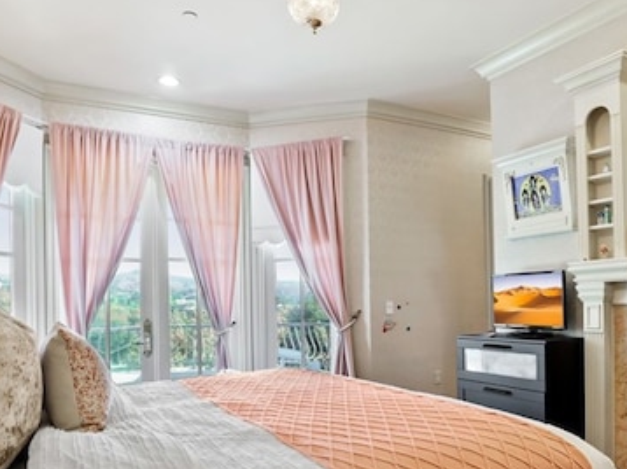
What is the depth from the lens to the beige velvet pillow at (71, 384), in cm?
145.5
